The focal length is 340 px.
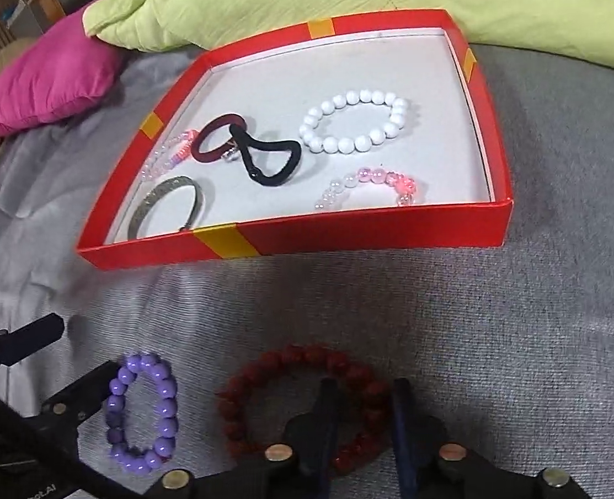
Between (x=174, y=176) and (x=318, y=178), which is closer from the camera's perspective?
(x=318, y=178)

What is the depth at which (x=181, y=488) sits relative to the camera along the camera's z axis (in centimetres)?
6.1

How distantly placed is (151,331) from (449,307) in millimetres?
150

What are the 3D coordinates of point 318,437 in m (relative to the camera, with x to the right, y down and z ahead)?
(0.002, 0.051, 0.082)

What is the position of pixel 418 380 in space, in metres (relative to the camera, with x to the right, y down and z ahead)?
(0.041, 0.048, 0.114)

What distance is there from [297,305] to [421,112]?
14.3cm

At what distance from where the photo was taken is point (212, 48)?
0.36 m

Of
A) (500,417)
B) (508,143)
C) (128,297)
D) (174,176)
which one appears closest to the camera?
(500,417)

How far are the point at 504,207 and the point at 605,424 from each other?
97 millimetres

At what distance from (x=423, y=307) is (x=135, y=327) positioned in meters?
0.15

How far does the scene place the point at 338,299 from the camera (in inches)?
5.67

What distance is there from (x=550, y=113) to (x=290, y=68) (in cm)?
22.3

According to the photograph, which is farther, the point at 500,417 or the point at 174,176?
the point at 174,176

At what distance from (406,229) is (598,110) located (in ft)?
0.68

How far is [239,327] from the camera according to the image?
0.497 ft

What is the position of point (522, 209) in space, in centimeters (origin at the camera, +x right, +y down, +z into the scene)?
(10.3, -2.3, 14.1)

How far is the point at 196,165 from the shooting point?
0.783 feet

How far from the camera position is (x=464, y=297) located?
0.13 metres

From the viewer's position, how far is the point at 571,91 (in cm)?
19.0

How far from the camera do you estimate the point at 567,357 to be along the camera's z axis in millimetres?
98

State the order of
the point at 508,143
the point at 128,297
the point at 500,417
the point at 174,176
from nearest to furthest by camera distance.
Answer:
the point at 500,417 → the point at 508,143 → the point at 128,297 → the point at 174,176

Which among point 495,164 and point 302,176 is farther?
point 302,176

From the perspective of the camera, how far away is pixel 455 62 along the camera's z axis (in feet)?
0.75
